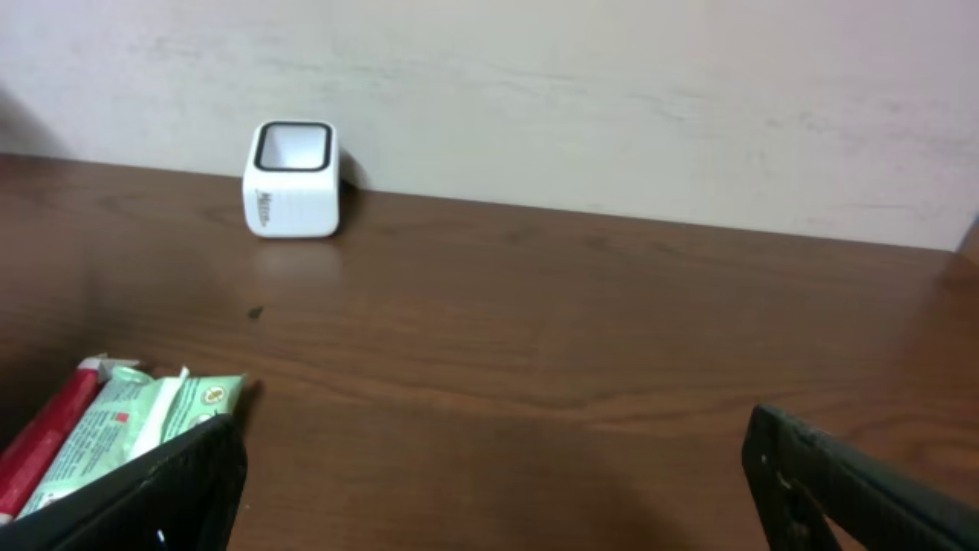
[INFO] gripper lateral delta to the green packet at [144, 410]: left by 0.19 meters
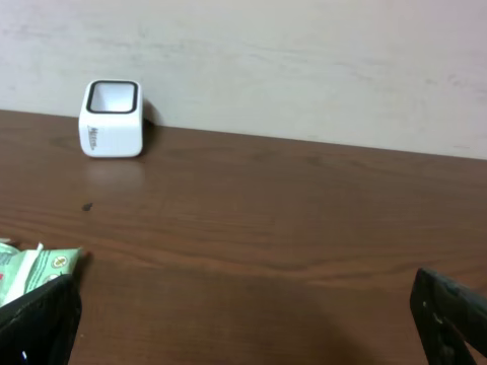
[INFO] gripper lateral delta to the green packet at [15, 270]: left by 0.19 meters
